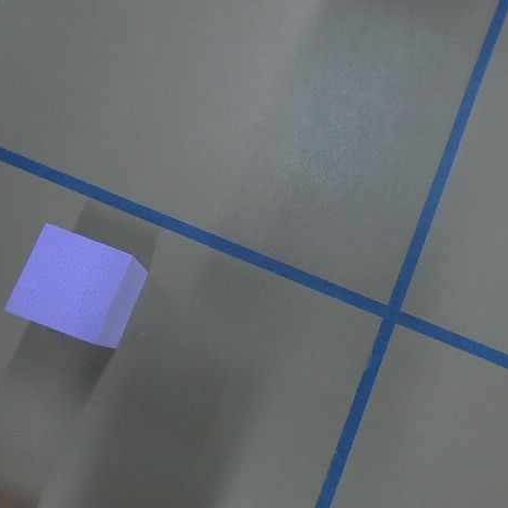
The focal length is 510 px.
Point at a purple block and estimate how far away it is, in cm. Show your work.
Location: (79, 285)
Edge pixels: (25, 266), (133, 307)
Size in the image = √((133 - 25)² + (307 - 266)²) = 116 px
True size ≈ 7.6 cm
Distance = focal length · true size / size in the image = 510 · 7.6 / 116 = 33.4 cm
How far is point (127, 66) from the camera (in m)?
0.416
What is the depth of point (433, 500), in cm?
35.9
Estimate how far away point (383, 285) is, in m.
0.389
